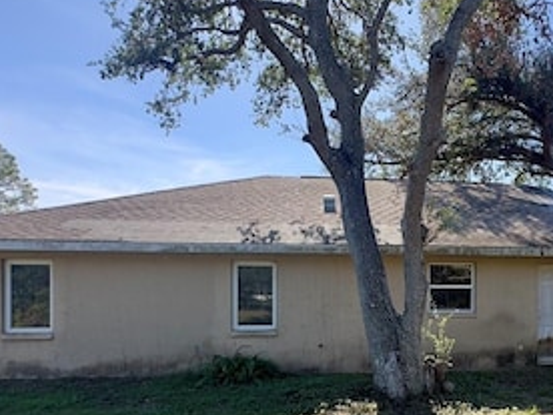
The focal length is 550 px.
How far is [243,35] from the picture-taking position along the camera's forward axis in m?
10.2

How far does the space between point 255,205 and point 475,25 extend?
846 cm

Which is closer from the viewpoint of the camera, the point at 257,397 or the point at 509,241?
the point at 257,397

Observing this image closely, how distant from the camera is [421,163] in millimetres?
7606

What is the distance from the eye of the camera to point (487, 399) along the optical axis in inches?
293

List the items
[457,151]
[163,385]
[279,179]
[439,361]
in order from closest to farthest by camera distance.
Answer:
[439,361] → [163,385] → [279,179] → [457,151]

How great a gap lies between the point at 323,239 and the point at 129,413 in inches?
171

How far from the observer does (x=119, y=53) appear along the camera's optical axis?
1044 centimetres

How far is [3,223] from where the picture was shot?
439 inches

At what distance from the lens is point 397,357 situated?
24.7 ft

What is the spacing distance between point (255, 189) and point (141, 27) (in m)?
4.40

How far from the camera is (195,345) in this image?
10244 millimetres

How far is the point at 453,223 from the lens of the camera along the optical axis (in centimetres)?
1068

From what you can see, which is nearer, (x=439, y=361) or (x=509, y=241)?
(x=439, y=361)

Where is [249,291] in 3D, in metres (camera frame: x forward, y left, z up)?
(10.40, 0.43, -1.63)

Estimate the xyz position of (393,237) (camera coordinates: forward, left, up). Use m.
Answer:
(10.13, -2.25, -0.59)

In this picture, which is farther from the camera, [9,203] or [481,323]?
[9,203]

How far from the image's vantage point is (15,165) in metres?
42.3

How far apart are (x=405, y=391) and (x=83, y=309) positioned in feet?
19.7

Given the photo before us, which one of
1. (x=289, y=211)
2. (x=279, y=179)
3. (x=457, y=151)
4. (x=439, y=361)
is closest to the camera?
(x=439, y=361)

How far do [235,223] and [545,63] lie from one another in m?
13.2

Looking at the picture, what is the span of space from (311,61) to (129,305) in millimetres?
5719

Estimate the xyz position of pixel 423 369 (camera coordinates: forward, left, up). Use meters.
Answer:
(7.67, -2.20, -2.44)
